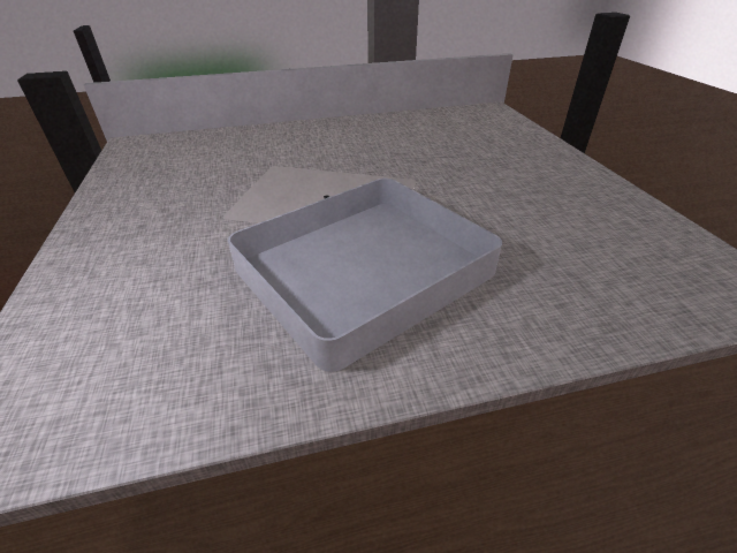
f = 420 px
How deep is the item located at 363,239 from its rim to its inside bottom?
0.059 metres
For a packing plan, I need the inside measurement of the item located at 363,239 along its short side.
0.305 metres
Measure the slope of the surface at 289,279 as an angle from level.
0 degrees
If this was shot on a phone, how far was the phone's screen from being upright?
39 degrees
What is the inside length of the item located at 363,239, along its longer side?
0.356 metres
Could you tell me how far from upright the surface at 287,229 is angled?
0 degrees
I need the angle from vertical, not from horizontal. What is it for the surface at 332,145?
90 degrees
